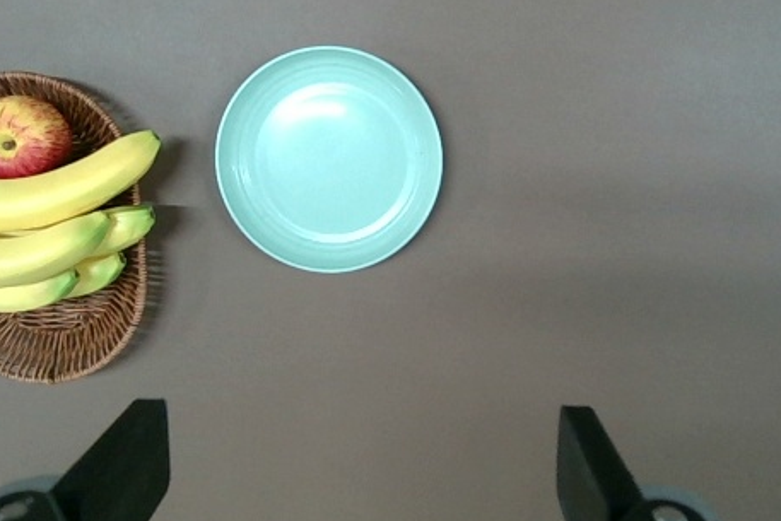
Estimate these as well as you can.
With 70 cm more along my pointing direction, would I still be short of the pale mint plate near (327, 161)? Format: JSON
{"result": false}
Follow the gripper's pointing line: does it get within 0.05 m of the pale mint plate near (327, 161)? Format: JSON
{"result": false}
